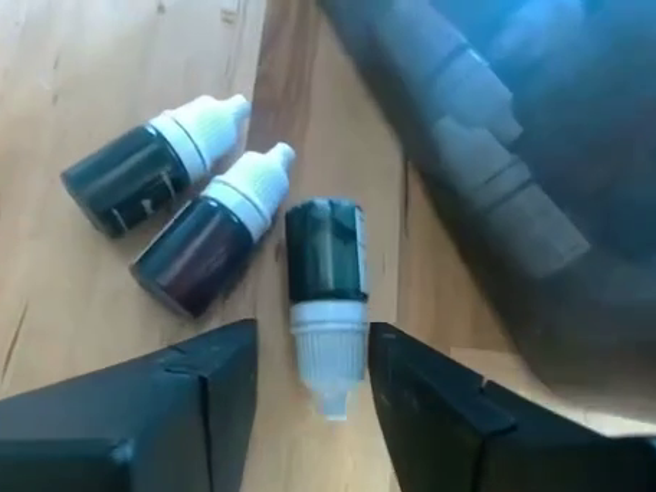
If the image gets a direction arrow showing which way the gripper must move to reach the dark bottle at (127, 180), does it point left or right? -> left
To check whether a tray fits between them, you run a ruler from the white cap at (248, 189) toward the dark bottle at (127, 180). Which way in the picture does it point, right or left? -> left
